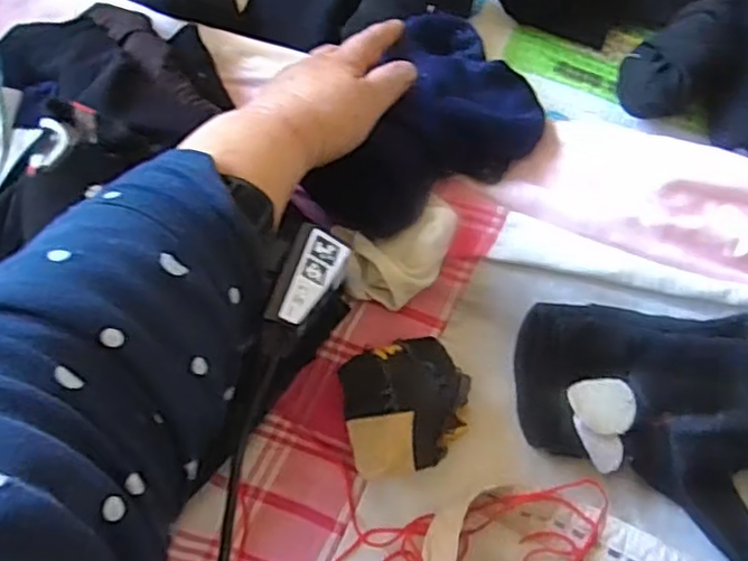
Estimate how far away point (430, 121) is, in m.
0.48
